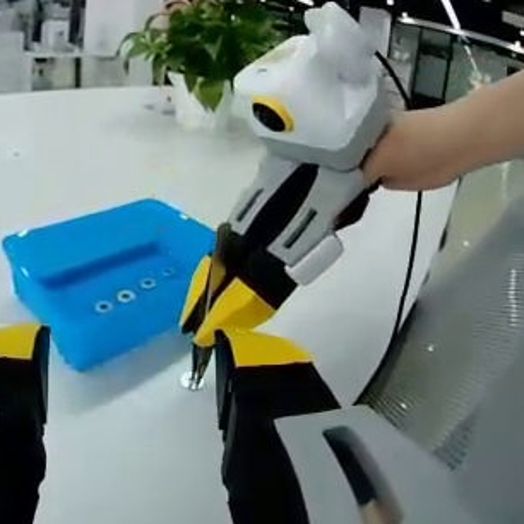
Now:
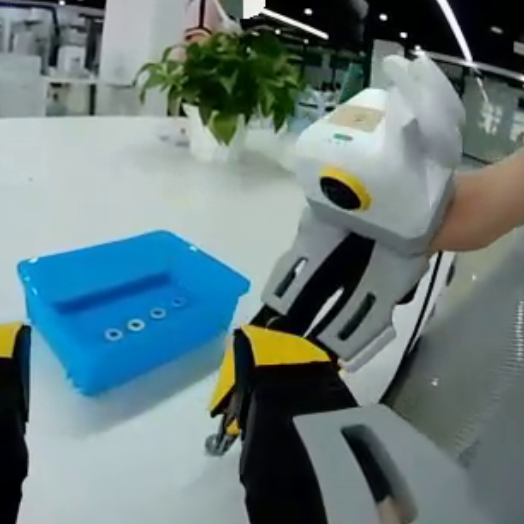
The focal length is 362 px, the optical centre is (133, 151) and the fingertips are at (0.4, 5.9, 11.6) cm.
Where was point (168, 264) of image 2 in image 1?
[157, 233]
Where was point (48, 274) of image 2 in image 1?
[35, 248]
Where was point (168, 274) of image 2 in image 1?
[157, 243]
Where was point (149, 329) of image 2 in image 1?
[140, 300]
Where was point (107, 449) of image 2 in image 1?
[103, 425]
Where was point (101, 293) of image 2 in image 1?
[89, 265]
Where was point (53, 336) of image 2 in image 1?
[43, 313]
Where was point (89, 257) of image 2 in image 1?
[76, 229]
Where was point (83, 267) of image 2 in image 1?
[69, 240]
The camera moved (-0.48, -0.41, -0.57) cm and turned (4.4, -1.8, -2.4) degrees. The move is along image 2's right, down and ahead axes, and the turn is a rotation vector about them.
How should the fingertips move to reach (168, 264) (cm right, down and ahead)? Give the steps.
Match in image 1: (157, 233)
Lens distortion: small
With the camera's turn undone = (157, 233) rotated by (-4.4, 1.8, 2.4) degrees = (165, 264)
Shift in x = 165 - 168 = -3 px, too small to triangulate
Depth by eye ≈ 37.0 cm
Right of the camera ≈ 3.7 cm
Down from the camera ≈ 12.0 cm
From the fingertips = (right, down, depth) - fingertips = (3.7, 12.0, 37.0) - (0.4, 5.9, 11.6) = (3.3, 6.1, 25.4) cm
Is that point where the fingertips would close? no
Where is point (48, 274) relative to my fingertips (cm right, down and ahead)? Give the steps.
Match in image 1: (35, 248)
Lens distortion: small
With the camera's turn undone = (35, 248) rotated by (-4.4, 1.8, 2.4) degrees = (40, 273)
Shift in x = 40 - 48 = -8 px, too small to triangulate
Depth by eye ≈ 29.6 cm
Right of the camera ≈ -7.4 cm
Down from the camera ≈ 10.7 cm
From the fingertips = (right, down, depth) - fingertips = (-7.4, 10.7, 29.6) - (0.4, 5.9, 11.6) = (-7.8, 4.8, 18.0) cm
Is that point where the fingertips would close? no
